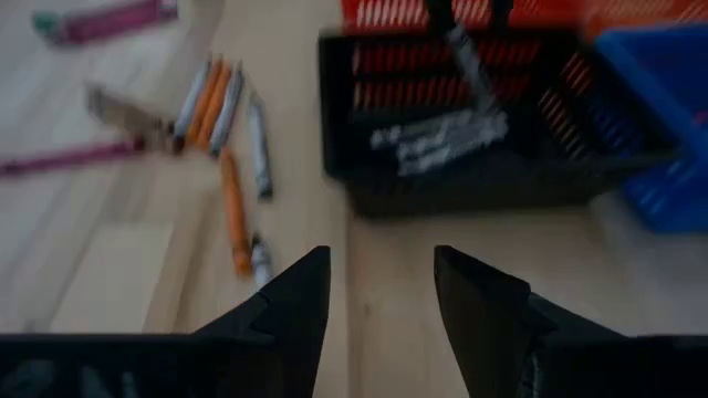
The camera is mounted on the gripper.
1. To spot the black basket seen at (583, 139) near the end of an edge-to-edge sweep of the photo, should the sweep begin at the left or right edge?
left
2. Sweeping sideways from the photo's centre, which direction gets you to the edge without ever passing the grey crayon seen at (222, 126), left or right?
right
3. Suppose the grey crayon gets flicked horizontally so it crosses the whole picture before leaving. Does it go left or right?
right
